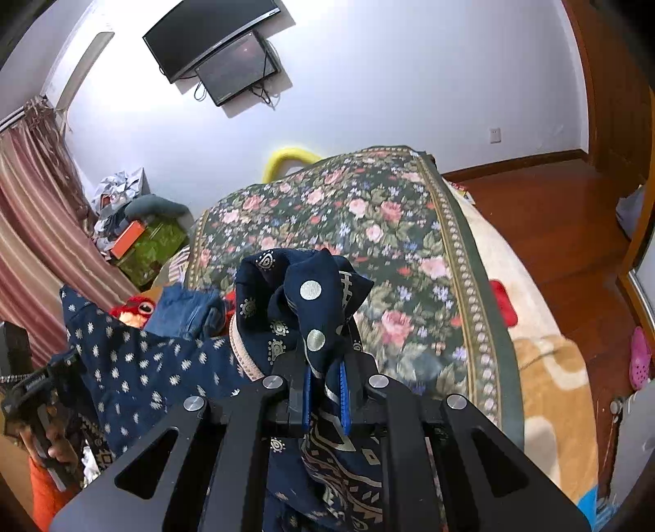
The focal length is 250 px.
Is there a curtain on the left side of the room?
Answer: Yes, there is.
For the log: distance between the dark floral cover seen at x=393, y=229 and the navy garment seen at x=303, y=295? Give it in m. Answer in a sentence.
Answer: Measured point to point, the dark floral cover seen at x=393, y=229 and the navy garment seen at x=303, y=295 are 0.409 m apart.
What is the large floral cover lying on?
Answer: A bed.
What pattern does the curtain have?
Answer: Vertical stripes.
